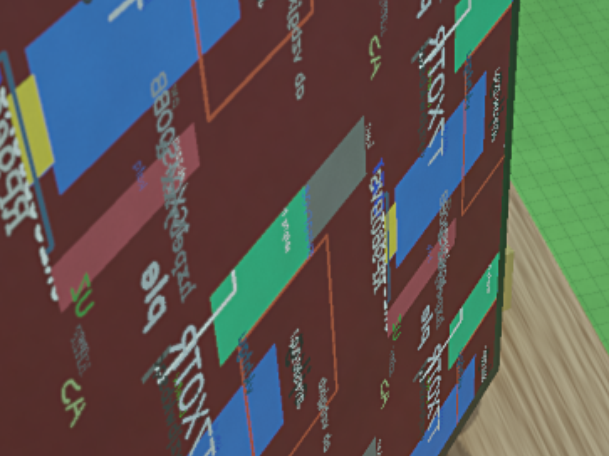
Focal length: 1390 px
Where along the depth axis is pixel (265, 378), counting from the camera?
around 0.408 m
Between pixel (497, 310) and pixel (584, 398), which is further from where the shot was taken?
pixel (584, 398)
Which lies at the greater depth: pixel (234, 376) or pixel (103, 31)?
pixel (234, 376)
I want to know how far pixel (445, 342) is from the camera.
around 0.555 m
